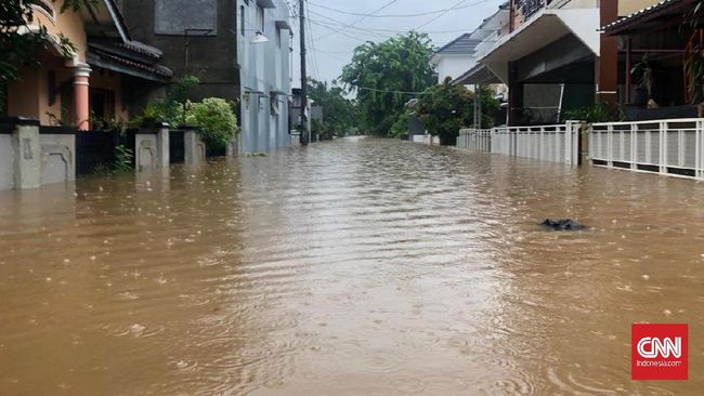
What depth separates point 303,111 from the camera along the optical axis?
54.4m

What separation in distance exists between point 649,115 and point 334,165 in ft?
30.6

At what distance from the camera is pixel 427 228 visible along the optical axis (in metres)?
8.45

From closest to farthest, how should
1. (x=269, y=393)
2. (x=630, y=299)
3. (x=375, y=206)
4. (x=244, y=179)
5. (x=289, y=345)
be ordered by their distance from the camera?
(x=269, y=393), (x=289, y=345), (x=630, y=299), (x=375, y=206), (x=244, y=179)

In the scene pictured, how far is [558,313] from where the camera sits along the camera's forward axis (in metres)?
4.75

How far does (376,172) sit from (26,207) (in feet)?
33.7

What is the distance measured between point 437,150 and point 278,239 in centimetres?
3186

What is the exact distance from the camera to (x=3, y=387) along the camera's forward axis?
3.54 metres

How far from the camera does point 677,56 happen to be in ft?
71.9

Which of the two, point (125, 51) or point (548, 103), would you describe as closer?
point (125, 51)

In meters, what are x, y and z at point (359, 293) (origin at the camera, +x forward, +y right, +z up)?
(5.32, 0.05, -0.67)

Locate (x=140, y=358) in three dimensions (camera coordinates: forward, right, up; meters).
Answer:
(3.93, -1.09, -0.83)

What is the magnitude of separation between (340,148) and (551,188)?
31.2m

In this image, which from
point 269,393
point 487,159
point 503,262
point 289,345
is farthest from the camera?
point 487,159

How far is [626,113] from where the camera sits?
1964 centimetres

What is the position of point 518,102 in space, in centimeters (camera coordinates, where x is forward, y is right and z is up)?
(3478, 759, 438)

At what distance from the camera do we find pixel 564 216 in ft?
30.2

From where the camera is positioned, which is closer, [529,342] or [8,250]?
[529,342]

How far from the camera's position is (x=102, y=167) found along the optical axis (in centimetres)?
1697

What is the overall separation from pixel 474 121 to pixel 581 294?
39.4 meters

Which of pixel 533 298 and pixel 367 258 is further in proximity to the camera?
pixel 367 258

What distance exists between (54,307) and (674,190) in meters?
10.3

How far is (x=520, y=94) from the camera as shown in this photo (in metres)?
35.1
